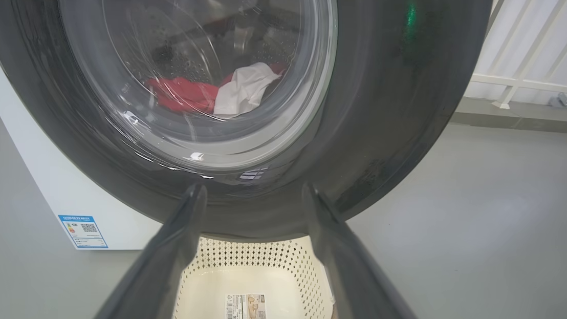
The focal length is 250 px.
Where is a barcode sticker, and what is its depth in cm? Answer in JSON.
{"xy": [244, 305], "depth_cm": 50.0}
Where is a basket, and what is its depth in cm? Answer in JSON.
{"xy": [268, 274], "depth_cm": 55.4}
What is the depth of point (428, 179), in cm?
88.8
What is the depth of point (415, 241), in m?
0.668
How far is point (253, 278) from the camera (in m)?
0.546
